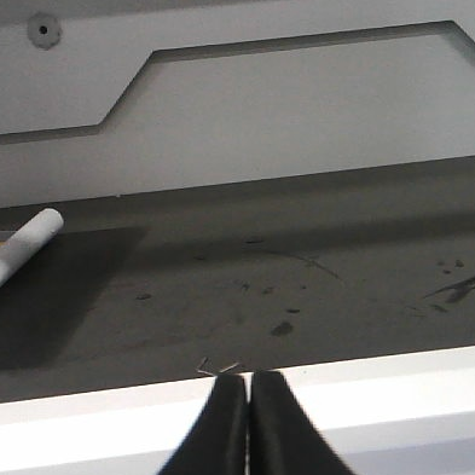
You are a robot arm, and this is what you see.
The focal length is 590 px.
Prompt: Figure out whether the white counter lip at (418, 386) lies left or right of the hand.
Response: right

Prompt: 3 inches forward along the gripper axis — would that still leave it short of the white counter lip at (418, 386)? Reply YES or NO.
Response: YES

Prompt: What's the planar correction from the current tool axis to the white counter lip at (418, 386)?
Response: 4.3 inches right, 5.3 inches down

